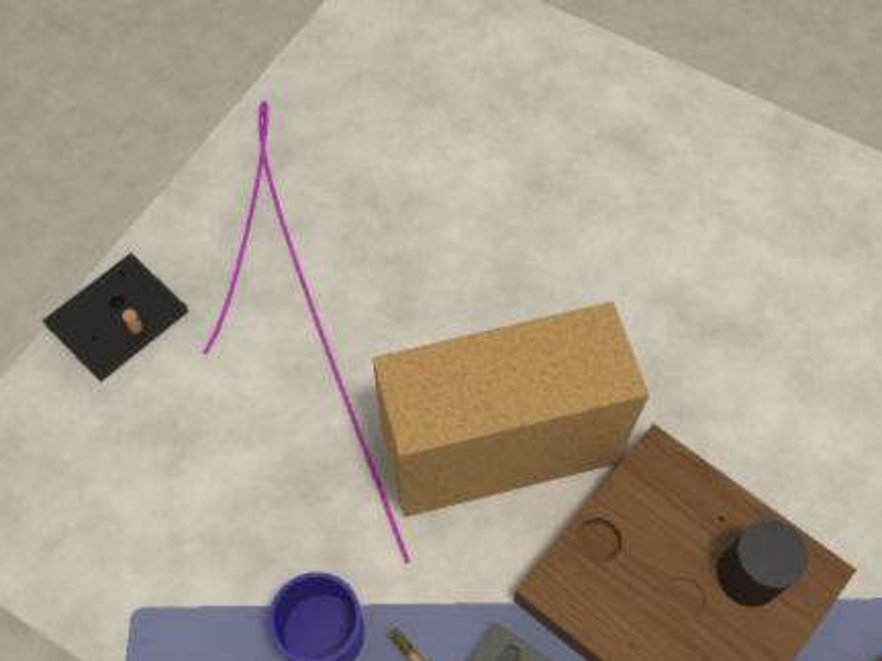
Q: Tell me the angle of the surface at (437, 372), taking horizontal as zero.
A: ~0 deg.
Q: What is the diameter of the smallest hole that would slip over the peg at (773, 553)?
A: ~54 millimetres.
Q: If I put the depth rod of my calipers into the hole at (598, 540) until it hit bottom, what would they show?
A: ~13 millimetres.
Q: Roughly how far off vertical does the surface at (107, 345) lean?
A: ~89 deg.
